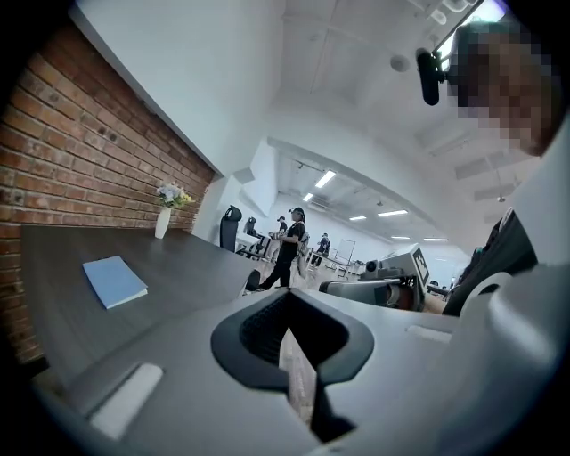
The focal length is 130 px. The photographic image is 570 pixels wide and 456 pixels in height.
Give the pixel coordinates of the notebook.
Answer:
[114, 280]

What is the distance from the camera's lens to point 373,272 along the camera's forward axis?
18.0 cm

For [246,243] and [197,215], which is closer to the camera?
[197,215]

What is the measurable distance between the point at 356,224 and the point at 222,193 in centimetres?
513.6

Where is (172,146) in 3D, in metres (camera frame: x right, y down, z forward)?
(-0.769, -0.538, 0.659)

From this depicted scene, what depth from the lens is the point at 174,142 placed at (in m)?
0.656

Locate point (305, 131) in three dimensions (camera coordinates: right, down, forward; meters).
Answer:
(0.243, -1.225, 1.510)

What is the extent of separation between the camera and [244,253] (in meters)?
1.848

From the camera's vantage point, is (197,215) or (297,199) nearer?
(197,215)

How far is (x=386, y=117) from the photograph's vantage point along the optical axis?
1615mm

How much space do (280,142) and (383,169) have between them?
145.1 centimetres

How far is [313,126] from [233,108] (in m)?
1.064

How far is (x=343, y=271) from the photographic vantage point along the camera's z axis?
468.2 cm

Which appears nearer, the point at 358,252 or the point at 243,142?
the point at 243,142

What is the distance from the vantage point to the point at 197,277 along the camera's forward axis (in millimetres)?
517

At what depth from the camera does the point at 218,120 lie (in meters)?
0.814

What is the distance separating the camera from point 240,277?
0.716 metres

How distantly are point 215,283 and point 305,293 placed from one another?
599 mm
